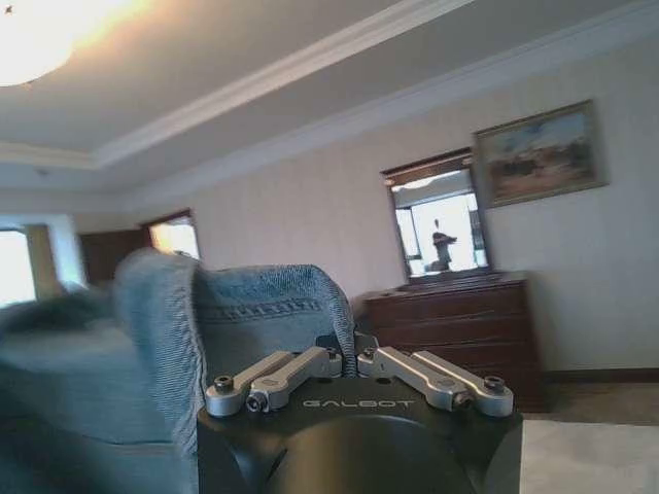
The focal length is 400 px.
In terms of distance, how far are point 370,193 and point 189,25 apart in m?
2.010

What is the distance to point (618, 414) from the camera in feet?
8.006

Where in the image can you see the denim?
(154, 319)

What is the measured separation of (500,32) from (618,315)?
214.5 cm

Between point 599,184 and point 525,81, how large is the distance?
36.66 inches

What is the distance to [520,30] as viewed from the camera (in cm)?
268.6

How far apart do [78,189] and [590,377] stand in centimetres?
514.6

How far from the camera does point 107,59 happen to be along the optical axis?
227.2 centimetres

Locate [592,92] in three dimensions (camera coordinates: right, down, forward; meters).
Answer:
(1.894, -1.114, 2.818)

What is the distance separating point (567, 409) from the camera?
261.7cm

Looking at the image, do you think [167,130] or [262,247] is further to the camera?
[262,247]

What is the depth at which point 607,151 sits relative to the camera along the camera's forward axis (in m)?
2.809

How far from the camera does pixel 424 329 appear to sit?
9.821 ft

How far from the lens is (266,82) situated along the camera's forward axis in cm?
282.6

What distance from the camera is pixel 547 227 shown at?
9.891 ft

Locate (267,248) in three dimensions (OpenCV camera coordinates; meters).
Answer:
(-0.597, -0.010, 4.194)

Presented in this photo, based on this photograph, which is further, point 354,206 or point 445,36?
point 354,206

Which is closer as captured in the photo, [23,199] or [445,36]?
[445,36]
